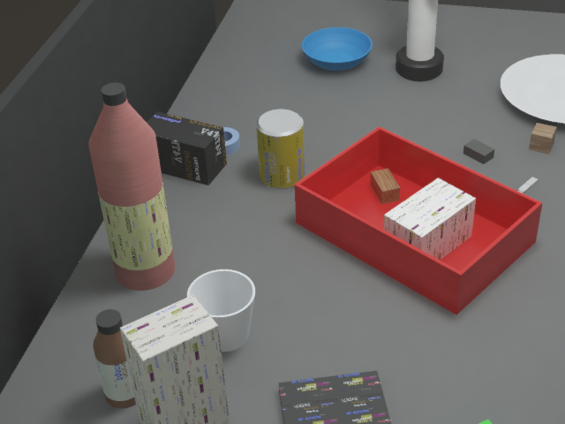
the bottle located at (131, 193) grasp width: 0.09 metres
width across the block located at (385, 185): 0.04 metres
